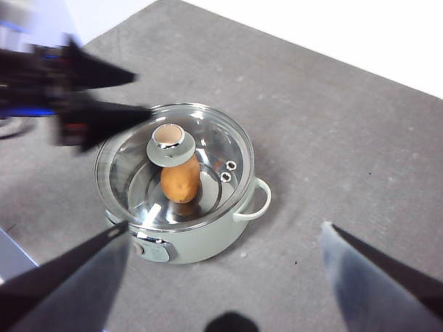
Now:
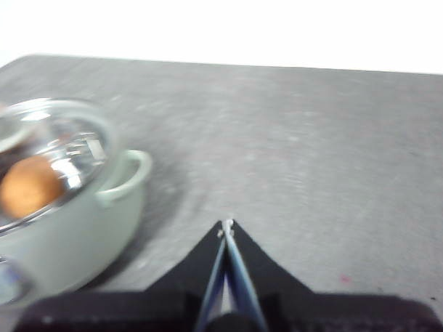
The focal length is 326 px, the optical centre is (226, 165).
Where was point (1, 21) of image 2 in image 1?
out of view
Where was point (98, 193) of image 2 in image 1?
[234, 214]
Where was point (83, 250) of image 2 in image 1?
[212, 244]
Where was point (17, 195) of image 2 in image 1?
[173, 184]
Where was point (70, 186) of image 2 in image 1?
[203, 176]
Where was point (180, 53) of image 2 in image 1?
[309, 40]
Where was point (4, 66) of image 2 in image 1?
[147, 6]
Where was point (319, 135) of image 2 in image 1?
[418, 184]
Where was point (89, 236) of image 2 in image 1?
[219, 236]
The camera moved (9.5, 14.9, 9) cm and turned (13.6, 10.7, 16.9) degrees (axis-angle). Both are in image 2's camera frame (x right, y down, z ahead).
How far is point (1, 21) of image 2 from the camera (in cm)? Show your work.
Same point in image 1: out of view, so can't triangulate
Estimated depth ≈ 93.0 cm
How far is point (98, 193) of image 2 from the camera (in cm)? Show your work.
Same point in image 1: (234, 214)
Lens distortion: small
With the camera's turn undone = (234, 214) rotated by (-13.6, -10.7, -16.9) degrees = (199, 302)
Disparity in y = 302 − 193 = 109 px
Pixels from centre = 302 − 165 = 137 px
Depth = (focal length × move down − pixels from centre × move ahead) ÷ disparity = (326 × 14.9 − 137 × 9) ÷ 109 = (4857.4 − 1233) ÷ 109 = 3624.4 ÷ 109 = 33.3 cm
